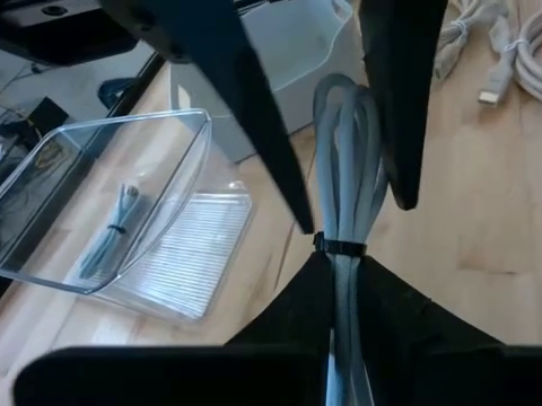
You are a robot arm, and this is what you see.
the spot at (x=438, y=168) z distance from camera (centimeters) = 28.3
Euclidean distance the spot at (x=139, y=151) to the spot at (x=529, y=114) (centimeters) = 45.6
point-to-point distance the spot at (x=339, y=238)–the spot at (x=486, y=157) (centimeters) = 22.6
